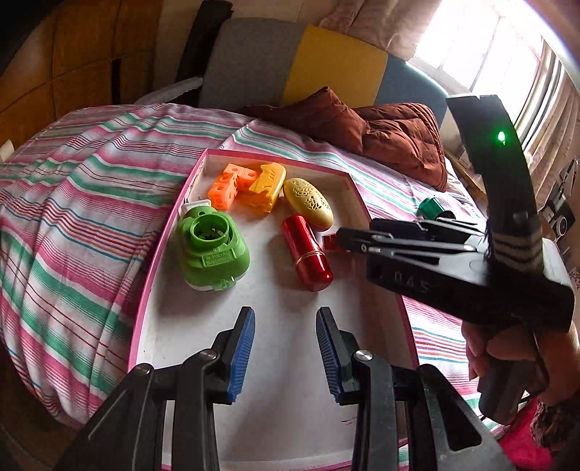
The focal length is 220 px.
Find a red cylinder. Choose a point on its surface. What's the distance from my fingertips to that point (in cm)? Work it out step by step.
Where the fingertips would meet: at (284, 310), depth ≈ 13.1 cm
Red cylinder: at (311, 263), depth ≈ 17.3 cm
Ahead = object depth - fingertip depth = 17.3 - 13.1 = 4.2 cm
Right of the fingertips ≈ 2.1 cm
Down from the fingertips ≈ -2.6 cm
Distance = sqrt(ahead^2 + right^2 + down^2) = sqrt(4.2^2 + 2.1^2 + (-2.6)^2) = 5.4 cm
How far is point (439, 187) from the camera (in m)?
0.483
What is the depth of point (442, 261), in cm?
8.5
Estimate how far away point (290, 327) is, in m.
0.160
